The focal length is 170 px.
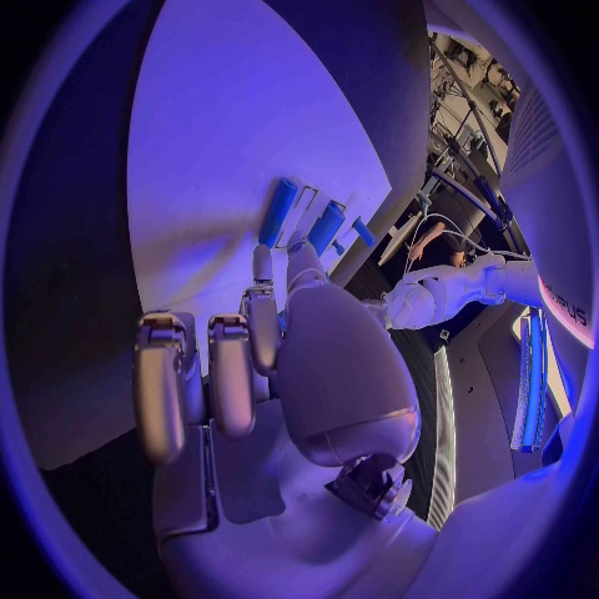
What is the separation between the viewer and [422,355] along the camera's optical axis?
1.994m

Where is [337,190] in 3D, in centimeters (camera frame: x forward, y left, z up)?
(17.5, -4.9, 10.0)

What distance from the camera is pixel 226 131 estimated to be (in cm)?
6.8

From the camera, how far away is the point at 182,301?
0.131m

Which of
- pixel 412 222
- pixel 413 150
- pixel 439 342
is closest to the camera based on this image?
pixel 413 150

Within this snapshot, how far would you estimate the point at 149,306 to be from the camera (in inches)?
4.08

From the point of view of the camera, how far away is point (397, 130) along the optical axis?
160 millimetres

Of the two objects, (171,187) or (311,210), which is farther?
(311,210)

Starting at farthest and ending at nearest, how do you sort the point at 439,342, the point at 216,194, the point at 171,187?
the point at 439,342, the point at 216,194, the point at 171,187

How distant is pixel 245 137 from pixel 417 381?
7.377 feet

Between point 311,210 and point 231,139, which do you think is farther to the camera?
point 311,210

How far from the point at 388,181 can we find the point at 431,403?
240.9 cm

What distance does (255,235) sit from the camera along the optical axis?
14.4cm

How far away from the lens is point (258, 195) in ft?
0.378

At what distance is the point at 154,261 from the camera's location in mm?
87

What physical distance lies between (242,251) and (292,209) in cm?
5.4

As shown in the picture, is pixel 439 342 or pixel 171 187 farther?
pixel 439 342

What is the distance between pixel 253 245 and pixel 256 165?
0.065 metres

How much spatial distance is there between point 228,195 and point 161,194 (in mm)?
44

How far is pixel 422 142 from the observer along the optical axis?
23.1 centimetres

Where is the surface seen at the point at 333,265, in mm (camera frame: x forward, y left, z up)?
(366, -86, 60)

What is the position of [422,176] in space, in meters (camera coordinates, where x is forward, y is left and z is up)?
(0.404, -0.423, 0.326)

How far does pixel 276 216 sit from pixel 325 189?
0.228 feet
